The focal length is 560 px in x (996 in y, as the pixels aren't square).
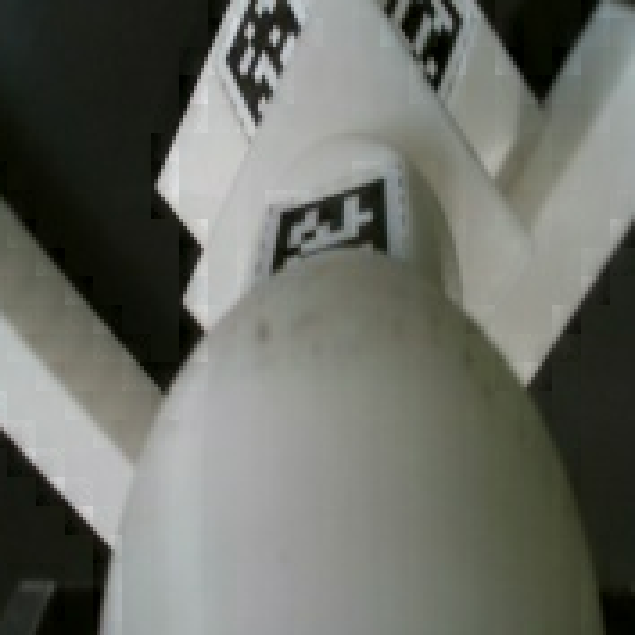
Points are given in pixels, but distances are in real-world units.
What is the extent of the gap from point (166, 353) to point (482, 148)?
11.3 centimetres

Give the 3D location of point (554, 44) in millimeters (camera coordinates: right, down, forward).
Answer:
(72, -46, 175)

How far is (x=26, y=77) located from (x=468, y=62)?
13.7cm

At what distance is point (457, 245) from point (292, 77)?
0.134 feet

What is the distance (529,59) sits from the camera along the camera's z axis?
0.578ft

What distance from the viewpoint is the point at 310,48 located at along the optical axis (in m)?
0.116

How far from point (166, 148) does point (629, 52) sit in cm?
13.4

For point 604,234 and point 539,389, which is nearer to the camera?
point 604,234

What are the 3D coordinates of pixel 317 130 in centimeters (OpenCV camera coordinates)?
(0.0, -2.2, 12.0)

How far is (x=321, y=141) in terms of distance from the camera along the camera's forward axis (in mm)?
120

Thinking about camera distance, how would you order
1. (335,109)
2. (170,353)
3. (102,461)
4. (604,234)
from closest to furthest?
(335,109)
(604,234)
(102,461)
(170,353)

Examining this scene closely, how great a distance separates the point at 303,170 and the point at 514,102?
7.9 centimetres

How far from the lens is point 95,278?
195mm

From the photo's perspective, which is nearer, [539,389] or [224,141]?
[224,141]

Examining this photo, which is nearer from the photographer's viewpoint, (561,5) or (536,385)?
(561,5)

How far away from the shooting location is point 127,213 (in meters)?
0.190

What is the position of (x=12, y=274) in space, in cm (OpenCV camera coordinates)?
(-9.6, -0.8, 17.6)

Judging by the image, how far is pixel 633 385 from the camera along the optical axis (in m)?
0.202

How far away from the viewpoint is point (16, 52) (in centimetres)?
17.8

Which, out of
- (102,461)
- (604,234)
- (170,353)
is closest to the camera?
(604,234)

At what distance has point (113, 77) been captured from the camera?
7.06 inches

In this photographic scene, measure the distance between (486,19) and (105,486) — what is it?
144 mm

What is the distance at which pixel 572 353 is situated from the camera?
0.199 metres
